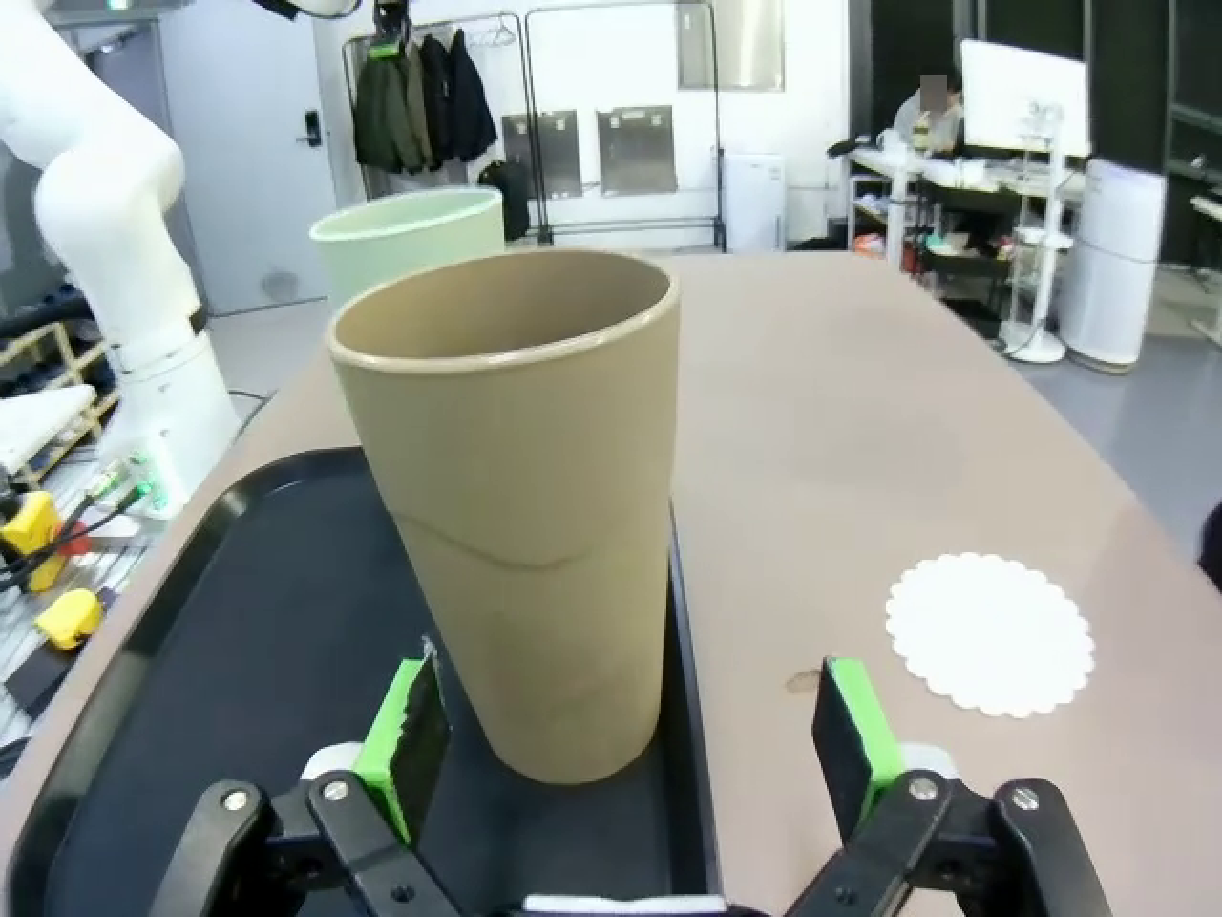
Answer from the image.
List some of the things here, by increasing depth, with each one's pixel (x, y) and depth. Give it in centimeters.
brown cup: [514, 415], 13.1 cm
light green cup: [386, 239], 24.5 cm
white scalloped coaster: [991, 635], 26.0 cm
black tray: [277, 635], 29.0 cm
white desk: [839, 428], 40.8 cm
white monitor: [1003, 85], 198.7 cm
white air purifier: [1104, 300], 221.9 cm
white desk: [1001, 176], 232.7 cm
hanging jacket: [434, 58], 302.3 cm
hanging jacket: [417, 115], 316.4 cm
hanging jacket: [384, 140], 325.6 cm
hanging jacket: [472, 128], 329.2 cm
black backpack: [510, 178], 348.7 cm

